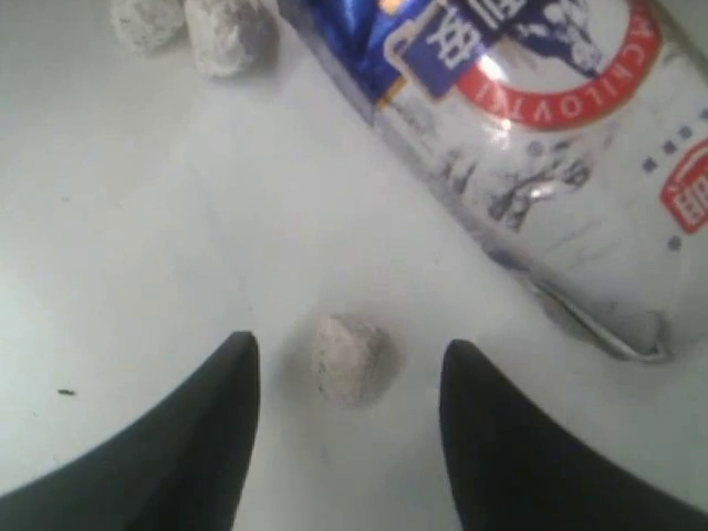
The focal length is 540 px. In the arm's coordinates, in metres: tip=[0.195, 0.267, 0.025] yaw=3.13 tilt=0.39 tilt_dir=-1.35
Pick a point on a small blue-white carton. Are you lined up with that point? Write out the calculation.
Small blue-white carton: pixel (553, 144)
Where the gripper would land: (354, 374)
Gap right in the picture ≈ 0.034 m
Gap up in the picture ≈ 0.047 m
Picture right, in the arm's axes = (cos(yaw), sin(yaw)) = (cos(3.13), sin(3.13)) = (-1.000, 0.012)
Picture up, in the arm's axes = (-sin(yaw), cos(yaw)) = (-0.012, -1.000)
Move = gap right × picture right + gap up × picture up = 0.034 × (-1.000, 0.012) + 0.047 × (-0.012, -1.000) = (-0.035, -0.047) m
Target = tip + move = (0.195, 0.267) + (-0.035, -0.047) = (0.160, 0.220) m
Length of the move = √((-0.035)² + (-0.047)²) = 0.059 m
Lined up (within 0.02 m)? 0.059 ≥ 0.02, so no
